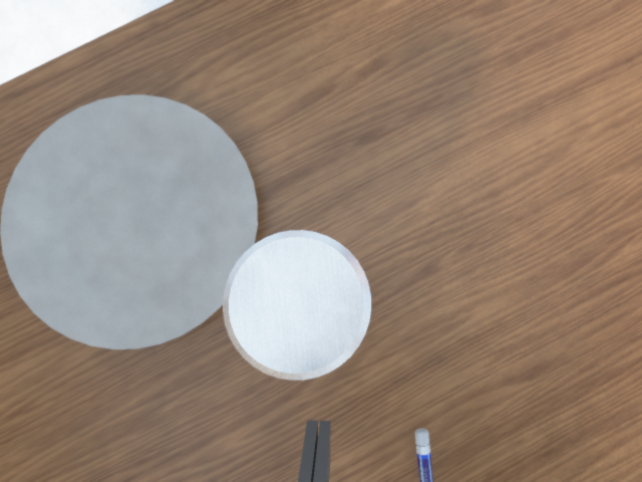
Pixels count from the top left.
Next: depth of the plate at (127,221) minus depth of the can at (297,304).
about 12.1 centimetres
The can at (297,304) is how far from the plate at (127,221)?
about 18.4 centimetres
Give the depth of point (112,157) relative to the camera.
about 34.5 centimetres
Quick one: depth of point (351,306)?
about 21.6 centimetres
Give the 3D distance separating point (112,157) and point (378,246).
about 21.1 centimetres
